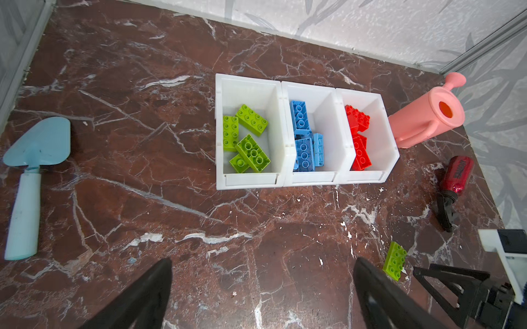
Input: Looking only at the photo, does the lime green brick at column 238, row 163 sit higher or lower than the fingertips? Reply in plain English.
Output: The lime green brick at column 238, row 163 is higher in the photo.
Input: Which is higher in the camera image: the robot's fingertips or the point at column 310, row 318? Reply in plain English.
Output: In the camera image, the robot's fingertips appear higher than the point at column 310, row 318.
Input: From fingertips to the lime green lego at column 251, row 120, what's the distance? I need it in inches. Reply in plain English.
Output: The lime green lego at column 251, row 120 sits 12.2 in from the gripper's fingertips.
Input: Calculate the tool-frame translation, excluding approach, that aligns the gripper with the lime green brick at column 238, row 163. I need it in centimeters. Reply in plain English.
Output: The alignment correction needed for the lime green brick at column 238, row 163 in the gripper frame is 4.1 cm left and 7.0 cm down.
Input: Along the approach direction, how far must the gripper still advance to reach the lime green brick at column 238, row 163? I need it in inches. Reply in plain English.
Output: Projected onto the approach axis, the distance from the fingertips to the lime green brick at column 238, row 163 comes to 10.0 in.
